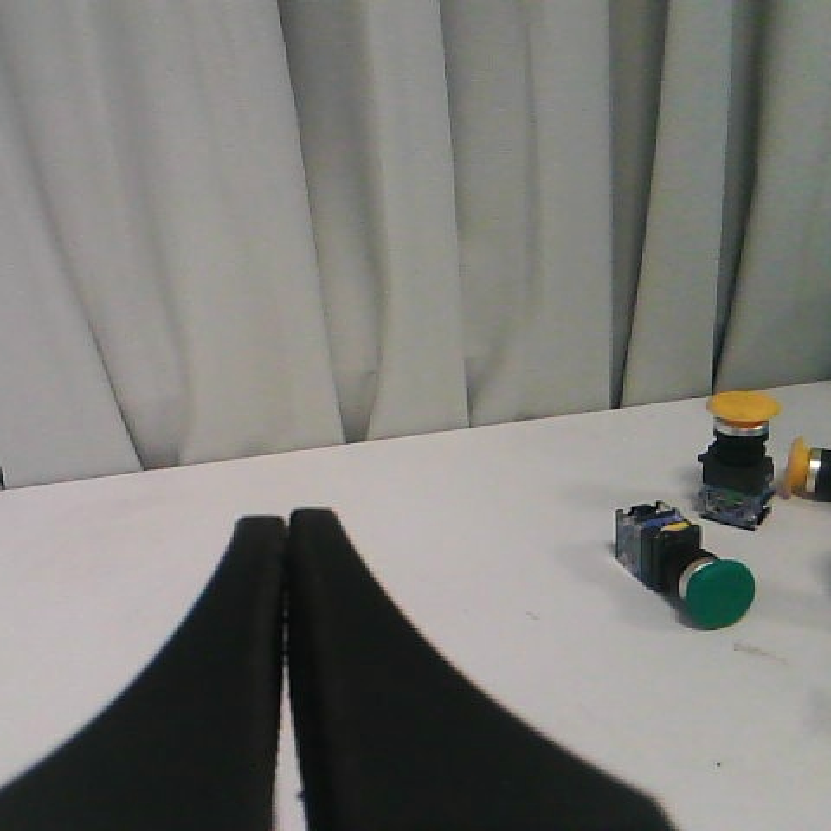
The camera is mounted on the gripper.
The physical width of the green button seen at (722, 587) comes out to 38 mm.
